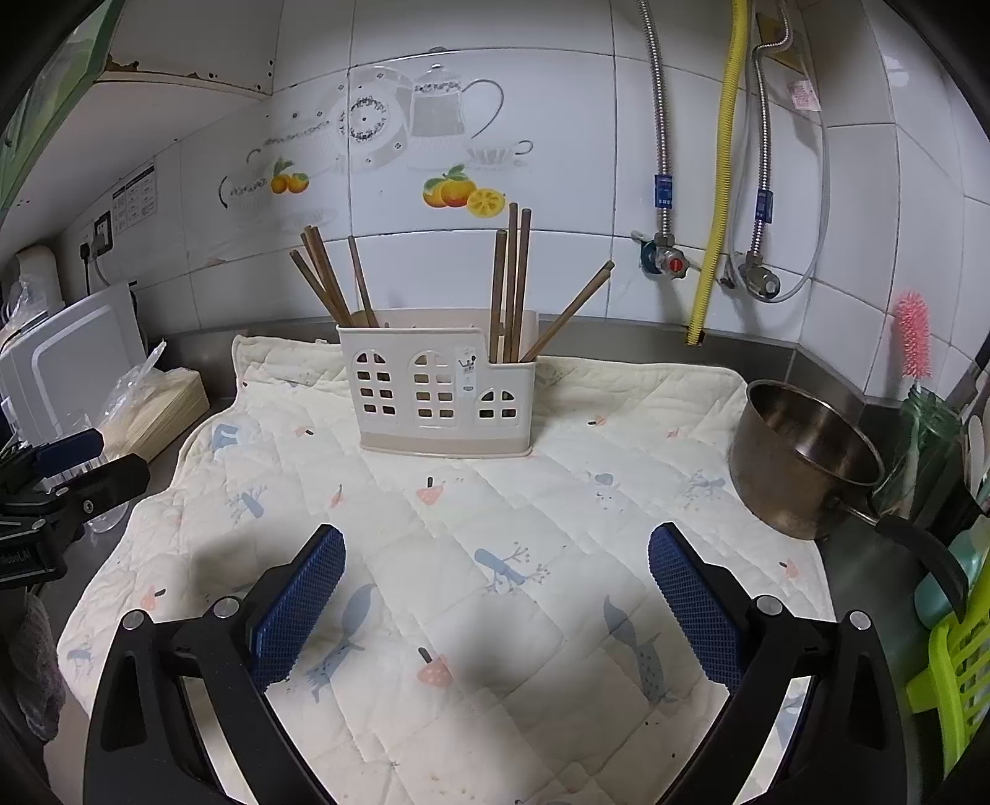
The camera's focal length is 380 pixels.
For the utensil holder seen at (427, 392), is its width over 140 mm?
yes
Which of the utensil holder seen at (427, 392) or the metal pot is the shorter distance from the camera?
metal pot
